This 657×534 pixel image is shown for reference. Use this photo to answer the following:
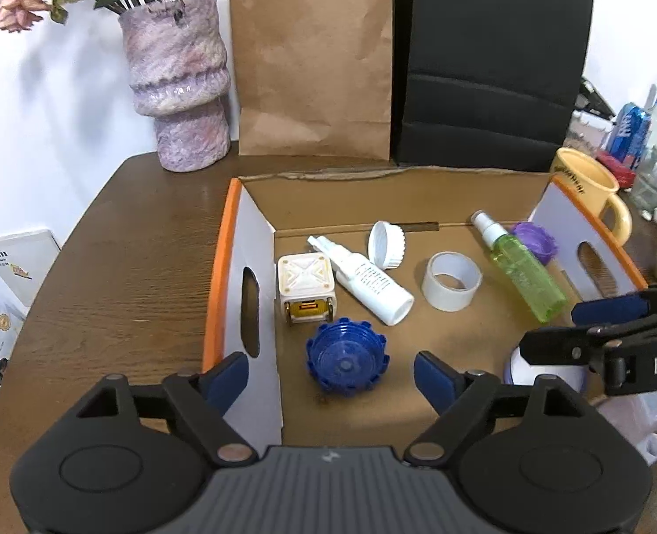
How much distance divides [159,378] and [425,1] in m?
0.44

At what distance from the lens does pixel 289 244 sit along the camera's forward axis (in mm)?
298

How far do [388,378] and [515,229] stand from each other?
0.20 metres

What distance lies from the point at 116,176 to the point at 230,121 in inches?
7.85

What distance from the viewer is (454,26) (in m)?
0.28

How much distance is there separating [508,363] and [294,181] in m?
0.23

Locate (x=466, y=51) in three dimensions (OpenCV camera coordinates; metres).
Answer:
(0.158, -0.251, 0.295)

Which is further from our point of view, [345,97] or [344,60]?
[345,97]

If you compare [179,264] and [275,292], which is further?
[179,264]

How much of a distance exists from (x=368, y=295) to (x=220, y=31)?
0.40 meters

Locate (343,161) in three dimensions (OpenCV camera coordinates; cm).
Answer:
(1.9, -13.7, 41.1)

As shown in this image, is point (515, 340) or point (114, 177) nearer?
point (515, 340)

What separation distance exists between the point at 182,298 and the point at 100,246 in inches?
5.96

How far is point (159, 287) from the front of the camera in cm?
27.1

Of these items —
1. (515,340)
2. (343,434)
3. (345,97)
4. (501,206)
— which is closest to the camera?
(343,434)

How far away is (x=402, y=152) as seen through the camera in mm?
394

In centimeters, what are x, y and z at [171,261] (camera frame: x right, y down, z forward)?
(-15.2, -0.6, 29.3)

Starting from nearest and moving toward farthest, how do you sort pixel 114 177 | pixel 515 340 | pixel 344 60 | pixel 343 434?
pixel 343 434, pixel 515 340, pixel 344 60, pixel 114 177

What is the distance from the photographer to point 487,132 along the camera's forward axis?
0.37m

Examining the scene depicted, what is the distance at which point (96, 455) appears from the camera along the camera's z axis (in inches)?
1.84

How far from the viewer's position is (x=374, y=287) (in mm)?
235

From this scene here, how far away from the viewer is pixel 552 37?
25.6cm

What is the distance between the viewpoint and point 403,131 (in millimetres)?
373
